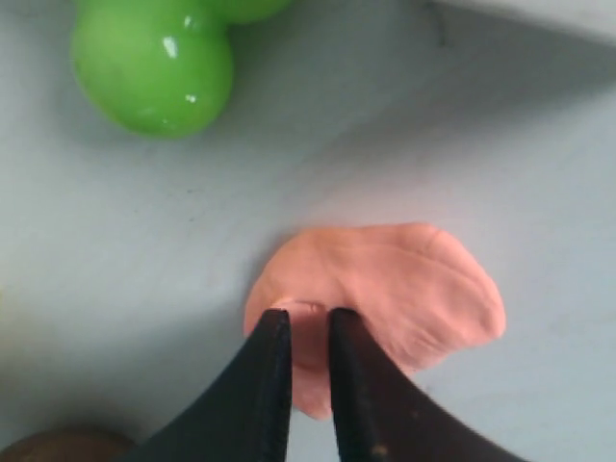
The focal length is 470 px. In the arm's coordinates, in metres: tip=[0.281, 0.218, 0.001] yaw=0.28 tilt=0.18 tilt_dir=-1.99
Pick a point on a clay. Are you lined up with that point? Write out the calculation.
Clay: pixel (426, 300)
Spot straight below the gripper: (312, 346)
Error right in the picture ≈ 0.025 m
Error up in the picture ≈ 0.019 m
Picture right, in the arm's axes = (cos(yaw), sin(yaw)) = (cos(0.28), sin(0.28)) = (0.961, 0.276)
Picture up, in the arm's axes = (-sin(yaw), cos(yaw)) = (-0.276, 0.961)
Move = error right × picture right + error up × picture up = 0.025 × (0.961, 0.276) + 0.019 × (-0.276, 0.961) = (0.019, 0.025) m
Target = tip + move = (0.281, 0.218) + (0.019, 0.025) = (0.300, 0.243) m
Distance to move = √(0.019² + 0.025²) = 0.031 m
Lined up (within 0.02 m)? 0.031 ≥ 0.02, so no
